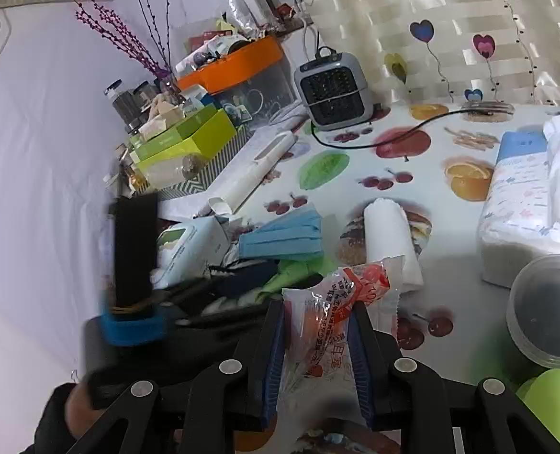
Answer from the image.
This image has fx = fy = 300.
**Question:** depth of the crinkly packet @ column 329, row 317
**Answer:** Approx. 10.7 cm.

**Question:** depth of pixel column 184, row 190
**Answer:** Approx. 61.3 cm.

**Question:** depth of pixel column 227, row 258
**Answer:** Approx. 37.5 cm.

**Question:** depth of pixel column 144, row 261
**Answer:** Approx. 12.7 cm.

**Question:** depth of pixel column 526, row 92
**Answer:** Approx. 37.7 cm.

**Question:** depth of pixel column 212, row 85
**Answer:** Approx. 67.3 cm.

